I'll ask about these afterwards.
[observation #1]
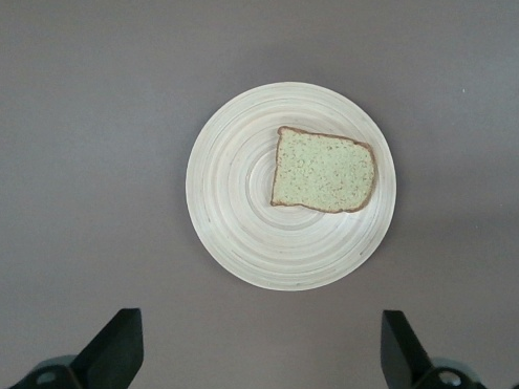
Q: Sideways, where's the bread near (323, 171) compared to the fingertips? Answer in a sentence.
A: I need to move sideways to line up with the bread near (323, 171), and the move is 6.1cm to the right.
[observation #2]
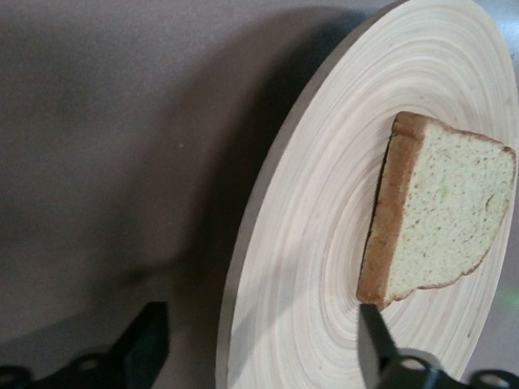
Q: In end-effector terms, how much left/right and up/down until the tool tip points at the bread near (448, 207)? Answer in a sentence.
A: Pointing the fingers straight at the bread near (448, 207) calls for a shift of 11.6cm to the right and 3.6cm up.
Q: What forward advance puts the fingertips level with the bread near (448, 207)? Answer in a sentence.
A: Along the gripper's pointing direction, the bread near (448, 207) lies ahead of the fingertips by 10.7cm.
